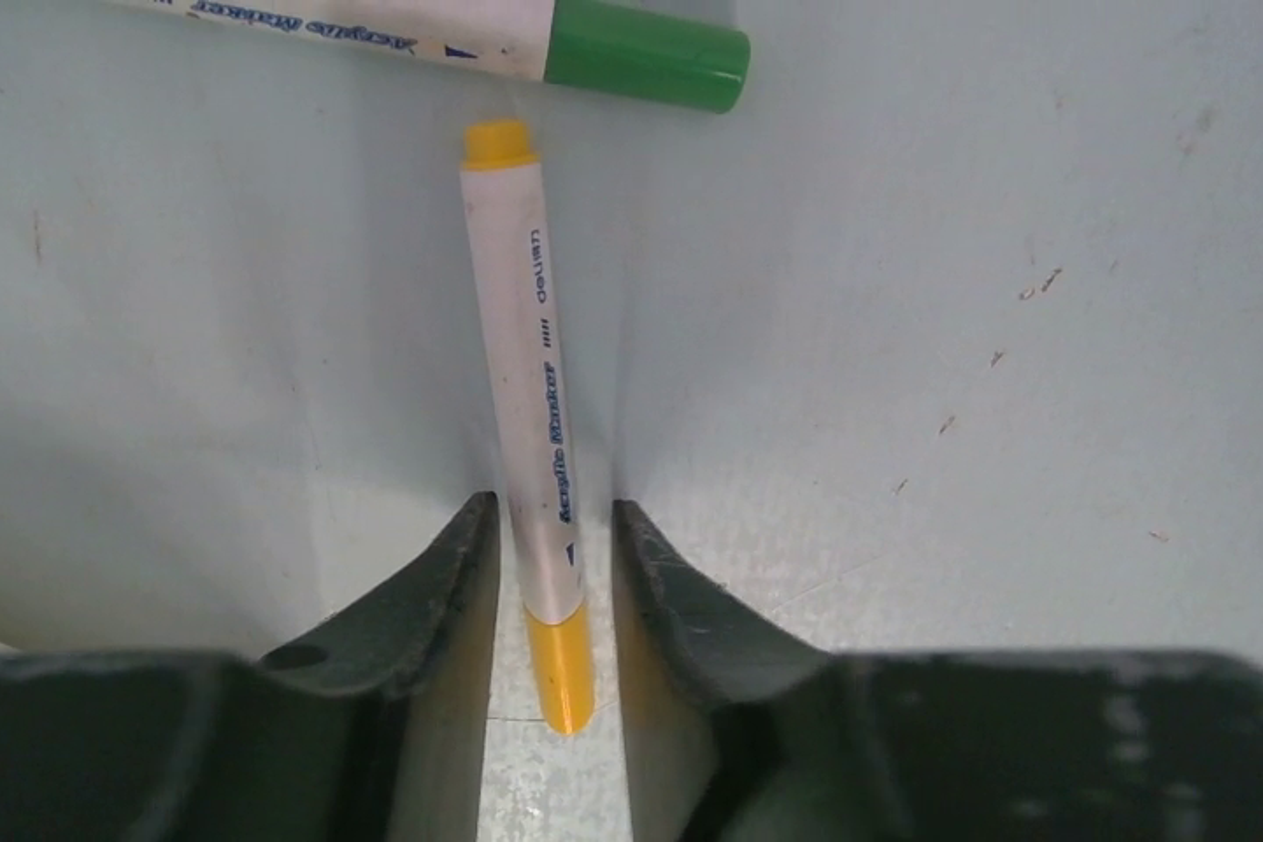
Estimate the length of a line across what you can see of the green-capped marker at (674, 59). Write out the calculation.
Actual span: about 3.0 cm
Endpoints: (551, 37), (746, 72)
Apparent span = sqrt((746 - 551)^2 + (72 - 37)^2) = 198 px
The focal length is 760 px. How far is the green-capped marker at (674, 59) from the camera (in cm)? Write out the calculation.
Distance from the camera = focal length * actual span / apparent span = 760 * 3.0 / 198 = 11.5 cm
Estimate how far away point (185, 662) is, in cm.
3.5
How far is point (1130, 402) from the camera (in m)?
0.145
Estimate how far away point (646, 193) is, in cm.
12.8
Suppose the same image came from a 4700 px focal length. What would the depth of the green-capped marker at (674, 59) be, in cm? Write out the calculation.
Distance from the camera = focal length * actual span / apparent span = 4700 * 3.0 / 198 = 71.2 cm
